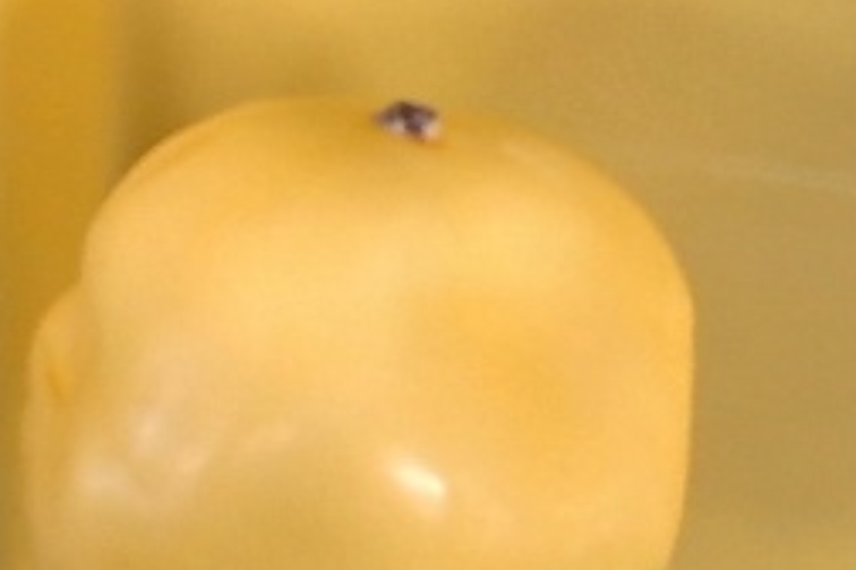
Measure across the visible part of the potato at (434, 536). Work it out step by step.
Actual size: about 5.8 cm
Opposite edges: (25, 536), (674, 536)
Apparent size = 674 - 25 = 649 px
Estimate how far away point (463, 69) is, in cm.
16.7
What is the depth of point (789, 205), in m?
0.183
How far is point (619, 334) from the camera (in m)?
0.113
